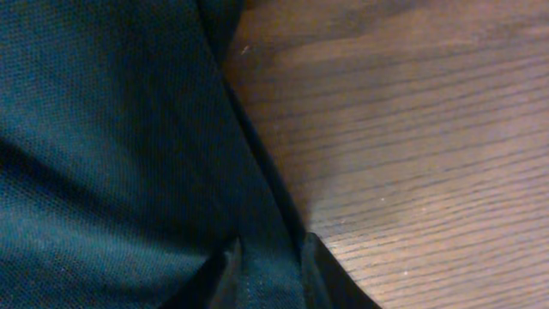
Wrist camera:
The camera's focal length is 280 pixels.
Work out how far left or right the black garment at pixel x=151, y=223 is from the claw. 3.8 centimeters to the left
